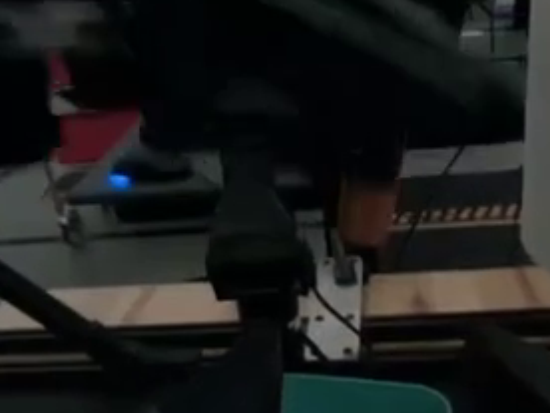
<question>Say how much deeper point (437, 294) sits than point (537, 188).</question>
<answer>The depth offset of point (437, 294) relative to point (537, 188) is 0.290 meters.</answer>
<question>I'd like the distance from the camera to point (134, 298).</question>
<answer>Relative to the camera, point (134, 298) sits at a depth of 0.762 meters.</answer>
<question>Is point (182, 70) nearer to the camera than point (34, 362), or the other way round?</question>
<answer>Measured from the camera, the closer of point (34, 362) and point (182, 70) is point (182, 70).</answer>
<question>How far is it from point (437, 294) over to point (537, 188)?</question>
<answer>The distance of point (437, 294) from point (537, 188) is about 0.309 meters.</answer>
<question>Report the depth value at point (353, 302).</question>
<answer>From the lens, point (353, 302) is about 0.655 meters away.</answer>
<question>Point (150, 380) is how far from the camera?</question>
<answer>In this image, the depth of point (150, 380) is roughly 0.605 meters.</answer>
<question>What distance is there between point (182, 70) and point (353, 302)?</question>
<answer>The Euclidean distance from point (182, 70) to point (353, 302) measures 0.529 meters.</answer>
